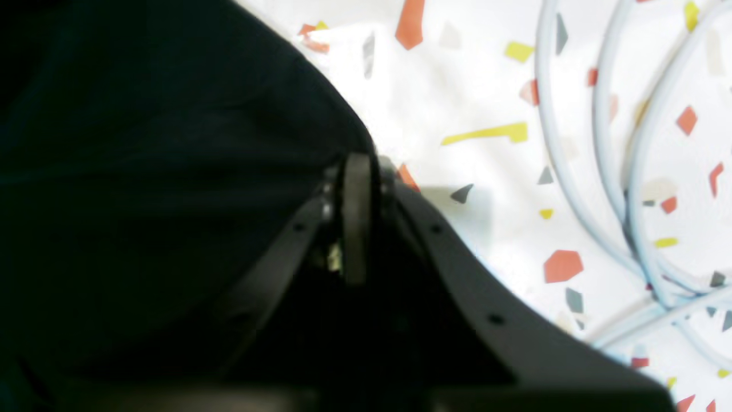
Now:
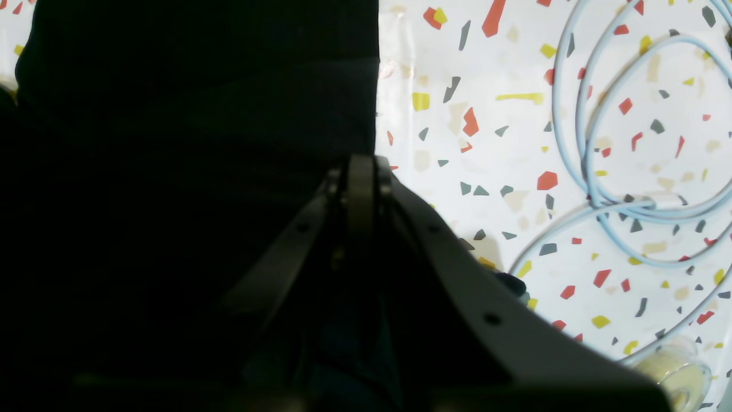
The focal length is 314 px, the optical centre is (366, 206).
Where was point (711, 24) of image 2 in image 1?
out of view
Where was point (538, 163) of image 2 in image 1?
[540, 238]
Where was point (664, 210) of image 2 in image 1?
out of view
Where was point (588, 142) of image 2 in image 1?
[628, 192]
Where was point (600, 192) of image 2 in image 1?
[669, 276]
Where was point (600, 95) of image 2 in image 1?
[635, 108]
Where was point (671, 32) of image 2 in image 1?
out of view
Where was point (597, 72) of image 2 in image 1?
[620, 71]
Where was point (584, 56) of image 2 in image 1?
[590, 49]
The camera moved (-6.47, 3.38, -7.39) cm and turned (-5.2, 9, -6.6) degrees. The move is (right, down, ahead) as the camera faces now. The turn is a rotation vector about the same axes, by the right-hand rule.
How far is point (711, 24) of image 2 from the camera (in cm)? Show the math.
Match in image 1: out of view, so can't triangulate
Estimated depth ≈ 18.4 cm
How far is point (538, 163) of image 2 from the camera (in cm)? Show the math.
Match in image 1: (540, 238)
Lens distortion: small
With the camera's turn undone = (540, 238) rotated by (5.2, -9, 6.6) degrees = (477, 224)
Disparity in x = 477 - 538 = -61 px
Pixels from centre = 477 - 366 = 111 px
Depth = (focal length × move right - pixels from centre × move ahead) / disparity = (314 × (-6.47) - 111 × (-7.39)) / (-61) = (-2031.58 - (-820.29)) / (-61) = -1211.29 / (-61) = 19.9 cm
